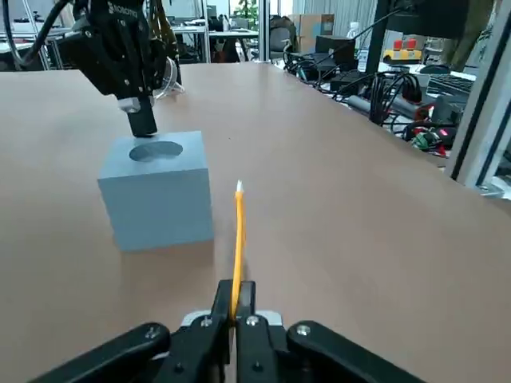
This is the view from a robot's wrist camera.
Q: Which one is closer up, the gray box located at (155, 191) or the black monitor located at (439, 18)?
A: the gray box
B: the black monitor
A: A: the gray box
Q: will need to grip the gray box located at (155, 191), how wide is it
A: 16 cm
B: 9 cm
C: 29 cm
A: B: 9 cm
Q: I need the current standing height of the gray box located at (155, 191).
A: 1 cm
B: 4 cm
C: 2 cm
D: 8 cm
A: D: 8 cm
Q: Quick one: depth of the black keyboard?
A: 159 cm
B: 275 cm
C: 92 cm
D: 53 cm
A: C: 92 cm
